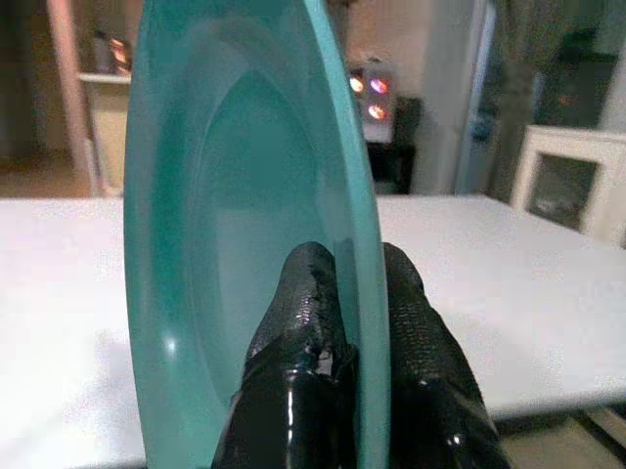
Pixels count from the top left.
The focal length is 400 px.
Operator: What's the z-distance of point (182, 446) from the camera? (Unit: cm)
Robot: about 16.8 cm
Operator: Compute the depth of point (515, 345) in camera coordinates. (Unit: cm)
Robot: about 40.8 cm
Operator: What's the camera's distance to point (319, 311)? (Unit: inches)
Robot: about 2.6 in
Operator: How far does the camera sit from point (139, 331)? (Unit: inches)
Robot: about 7.7 in
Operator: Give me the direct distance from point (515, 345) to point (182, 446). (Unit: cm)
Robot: about 36.0 cm
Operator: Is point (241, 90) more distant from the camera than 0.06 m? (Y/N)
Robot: Y
